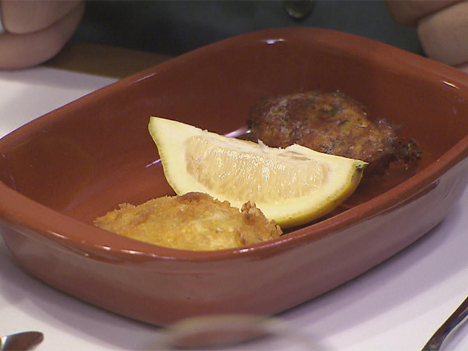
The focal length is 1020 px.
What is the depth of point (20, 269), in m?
0.353
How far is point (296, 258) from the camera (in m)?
0.316
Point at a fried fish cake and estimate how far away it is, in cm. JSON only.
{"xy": [191, 223], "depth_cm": 33.2}
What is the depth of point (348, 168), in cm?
36.8
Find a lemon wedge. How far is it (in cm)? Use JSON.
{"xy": [255, 173], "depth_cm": 37.4}
